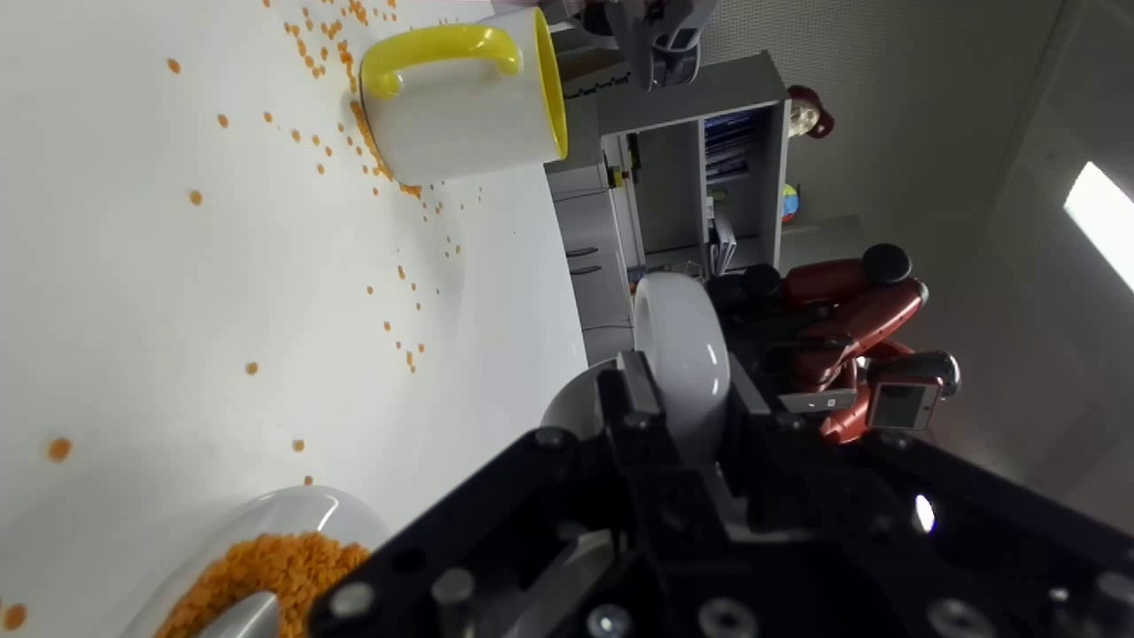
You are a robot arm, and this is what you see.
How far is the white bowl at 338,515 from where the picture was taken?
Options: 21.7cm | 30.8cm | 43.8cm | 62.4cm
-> 21.7cm
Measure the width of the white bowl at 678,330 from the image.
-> 2.0cm
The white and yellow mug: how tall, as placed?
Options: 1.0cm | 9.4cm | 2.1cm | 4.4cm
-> 9.4cm
